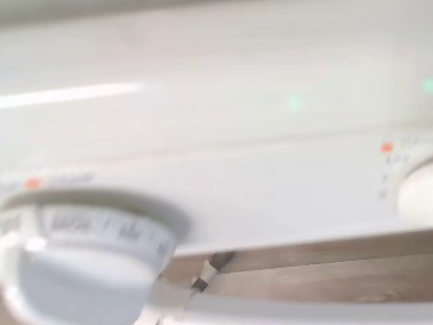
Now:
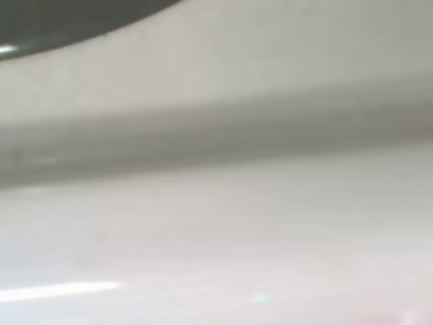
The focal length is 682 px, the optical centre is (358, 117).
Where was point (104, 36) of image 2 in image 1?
out of view
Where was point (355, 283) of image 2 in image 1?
[410, 71]
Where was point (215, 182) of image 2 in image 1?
out of view
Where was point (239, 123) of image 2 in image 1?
out of view
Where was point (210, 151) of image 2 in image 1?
out of view
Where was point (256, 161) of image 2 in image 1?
out of view
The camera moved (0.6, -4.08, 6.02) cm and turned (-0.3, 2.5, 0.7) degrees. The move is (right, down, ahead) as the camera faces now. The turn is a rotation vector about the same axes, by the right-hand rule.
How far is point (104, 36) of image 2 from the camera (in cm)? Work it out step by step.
In image 1: out of view, so can't triangulate
Estimated depth ≈ 12.2 cm
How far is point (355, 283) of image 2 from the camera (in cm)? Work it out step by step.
In image 1: (410, 71)
Lens distortion: small
Without the rotation = (410, 71) rotated by (0.3, -2.5, -0.7) degrees = (380, 67)
Parallax in y = 67 - 283 = -216 px
Pixels from centre = 67 - 117 = -50 px
Depth = (focal length * move down - pixels from centre * move ahead) / parallax = (682 * (-4.08) - (-50) * 6.02) / (-216) = (-2782.56 - (-301)) / (-216) = -2481.56 / (-216) = 11.5 cm
